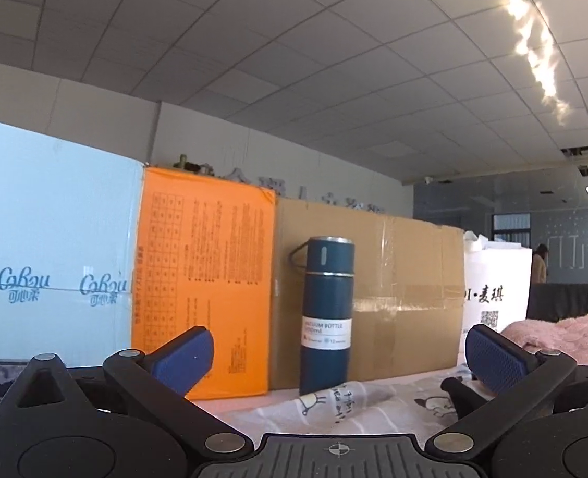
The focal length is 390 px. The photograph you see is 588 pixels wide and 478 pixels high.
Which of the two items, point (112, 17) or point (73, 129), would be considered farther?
point (73, 129)

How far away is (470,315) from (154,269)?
69.2 centimetres

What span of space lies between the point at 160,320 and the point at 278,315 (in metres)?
0.167

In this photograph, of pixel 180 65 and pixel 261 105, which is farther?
pixel 261 105

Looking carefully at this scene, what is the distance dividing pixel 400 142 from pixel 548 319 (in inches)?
137.90

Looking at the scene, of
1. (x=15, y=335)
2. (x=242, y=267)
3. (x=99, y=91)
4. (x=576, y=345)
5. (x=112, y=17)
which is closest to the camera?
(x=15, y=335)

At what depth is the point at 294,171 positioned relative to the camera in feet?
16.551

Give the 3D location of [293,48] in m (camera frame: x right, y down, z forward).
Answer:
(-0.034, -1.516, 2.848)

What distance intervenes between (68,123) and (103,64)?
0.714m

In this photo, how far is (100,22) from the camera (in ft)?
7.963

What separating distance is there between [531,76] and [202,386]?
3.422m

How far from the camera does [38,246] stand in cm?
30.2

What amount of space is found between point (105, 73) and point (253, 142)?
2.023 metres

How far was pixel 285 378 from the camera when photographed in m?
0.535

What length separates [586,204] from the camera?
4.575 m

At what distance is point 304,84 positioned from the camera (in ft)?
11.418

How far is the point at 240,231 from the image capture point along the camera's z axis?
0.510 m

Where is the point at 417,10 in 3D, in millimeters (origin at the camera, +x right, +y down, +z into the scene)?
(784, -1530, 2180)

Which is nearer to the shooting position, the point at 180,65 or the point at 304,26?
the point at 304,26

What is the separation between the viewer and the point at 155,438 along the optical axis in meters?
0.061

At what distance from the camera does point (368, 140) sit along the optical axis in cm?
473.8

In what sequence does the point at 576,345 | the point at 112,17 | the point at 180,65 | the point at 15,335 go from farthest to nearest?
1. the point at 180,65
2. the point at 112,17
3. the point at 576,345
4. the point at 15,335

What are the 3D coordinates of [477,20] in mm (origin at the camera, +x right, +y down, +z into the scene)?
(1206, -1502, 2135)
